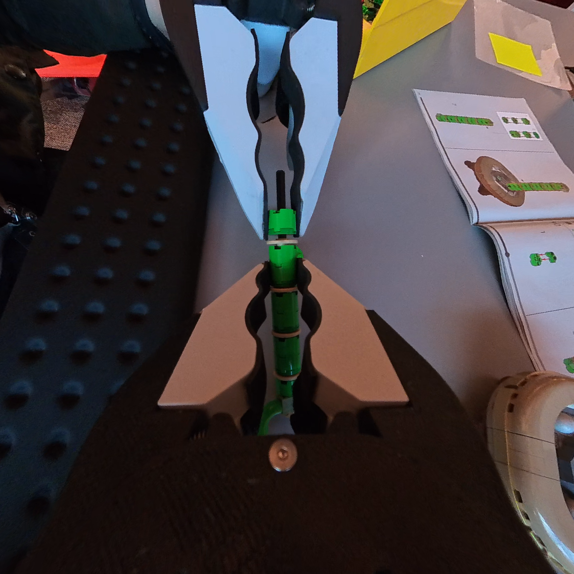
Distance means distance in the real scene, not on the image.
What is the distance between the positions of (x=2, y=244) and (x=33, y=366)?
191 mm

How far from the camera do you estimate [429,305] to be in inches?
7.97

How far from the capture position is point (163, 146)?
0.605 feet

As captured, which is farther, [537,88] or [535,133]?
[537,88]

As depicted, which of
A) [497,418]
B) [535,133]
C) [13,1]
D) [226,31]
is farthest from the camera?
[535,133]

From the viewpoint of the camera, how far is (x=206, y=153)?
0.653 ft

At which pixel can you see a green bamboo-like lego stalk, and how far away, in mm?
[284, 320], 134 mm

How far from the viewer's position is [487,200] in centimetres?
24.9

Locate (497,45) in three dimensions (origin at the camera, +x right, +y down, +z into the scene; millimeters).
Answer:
(328, -376, 375)

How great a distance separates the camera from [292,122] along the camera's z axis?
14.7 cm

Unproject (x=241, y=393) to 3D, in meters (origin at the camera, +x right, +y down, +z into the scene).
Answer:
(-0.013, 0.030, 0.069)

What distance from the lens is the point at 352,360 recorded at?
7.6 centimetres

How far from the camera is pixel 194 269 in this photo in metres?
0.170

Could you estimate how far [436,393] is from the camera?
6.6cm

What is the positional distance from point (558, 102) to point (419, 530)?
57.1cm

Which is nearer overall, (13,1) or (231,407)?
(231,407)

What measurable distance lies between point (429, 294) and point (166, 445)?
0.705ft

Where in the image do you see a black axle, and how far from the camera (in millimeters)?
(280, 189), 136 millimeters

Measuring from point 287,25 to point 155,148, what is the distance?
120 mm
